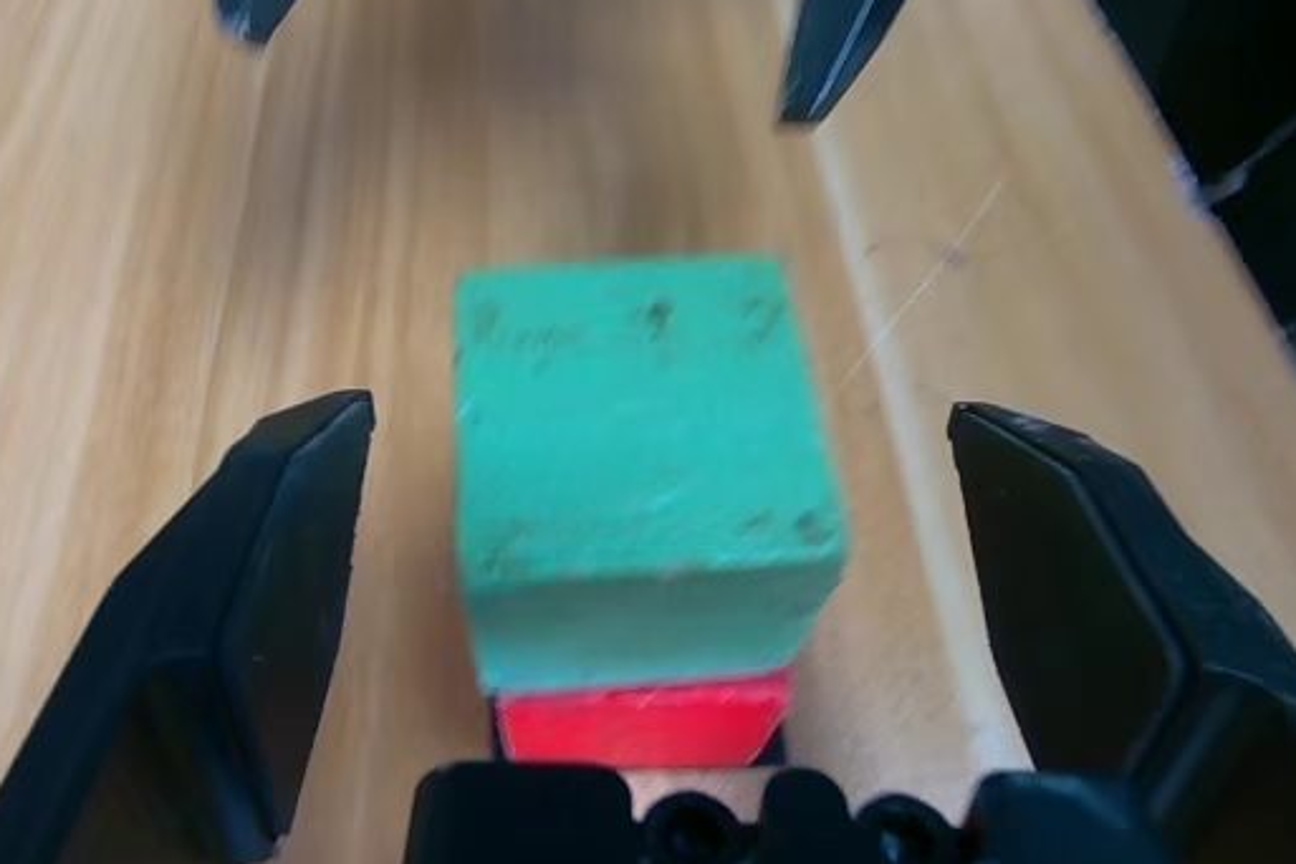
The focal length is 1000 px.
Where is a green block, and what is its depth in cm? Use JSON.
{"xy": [650, 511], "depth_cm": 10.8}
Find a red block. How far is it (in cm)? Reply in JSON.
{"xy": [716, 723], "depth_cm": 14.0}
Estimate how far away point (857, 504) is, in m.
0.205
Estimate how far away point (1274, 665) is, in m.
0.078
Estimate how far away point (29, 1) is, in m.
0.287
